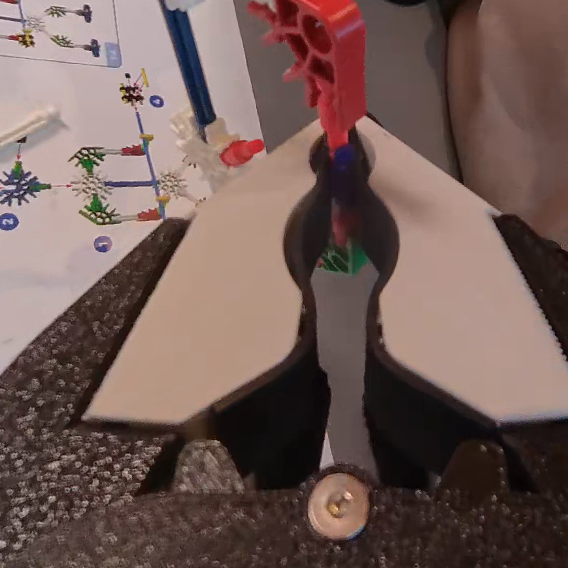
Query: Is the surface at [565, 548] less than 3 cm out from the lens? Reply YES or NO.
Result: NO
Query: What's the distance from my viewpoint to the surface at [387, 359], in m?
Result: 0.074 m
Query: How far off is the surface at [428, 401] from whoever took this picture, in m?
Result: 0.071 m
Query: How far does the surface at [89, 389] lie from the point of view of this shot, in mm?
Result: 75 mm
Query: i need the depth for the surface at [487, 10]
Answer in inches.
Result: 12.4 in
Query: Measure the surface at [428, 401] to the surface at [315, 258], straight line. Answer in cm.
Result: 4.5 cm
